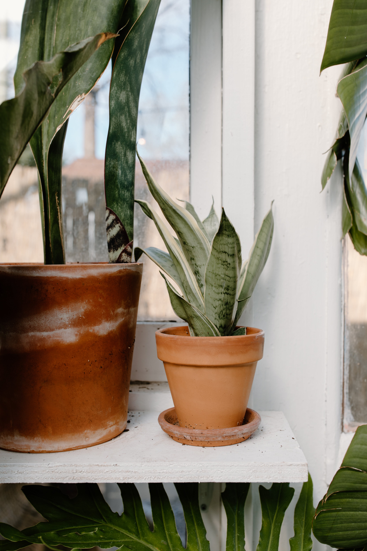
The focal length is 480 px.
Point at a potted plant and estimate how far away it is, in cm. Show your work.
Position in the image: (207, 310)
Opposite edges: (139, 156), (218, 427)
Apparent size = √((218 - 139)² + (427 - 156)²) = 282 px
Actual size ≈ 28.6 cm
Distance = focal length × actual size / apparent size = 480 × 28.6 / 282 = 48.7 cm
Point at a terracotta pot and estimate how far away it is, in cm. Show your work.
Position in the image: (209, 375)
Opposite edges: (184, 325), (235, 426)
Apparent size = √((235 - 184)² + (426 - 325)²) = 113 px
Actual size ≈ 11.3 cm
Distance = focal length × actual size / apparent size = 480 × 11.3 / 113 = 48.0 cm
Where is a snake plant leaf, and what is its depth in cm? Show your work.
Position in the image: (181, 228)
Opposite edges: (136, 150), (203, 290)
Apparent size = √((203 - 136)² + (290 - 150)²) = 155 px
Actual size ≈ 15.8 cm
Distance = focal length × actual size / apparent size = 480 × 15.8 / 155 = 48.9 cm
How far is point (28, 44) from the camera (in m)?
0.48
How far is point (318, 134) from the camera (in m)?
0.62
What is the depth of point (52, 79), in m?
0.31
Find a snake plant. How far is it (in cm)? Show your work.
Position in the image: (205, 264)
Opposite edges: (137, 153), (245, 333)
Apparent size = √((245 - 137)² + (333 - 153)²) = 210 px
Actual size ≈ 21.5 cm
Distance = focal length × actual size / apparent size = 480 × 21.5 / 210 = 49.1 cm
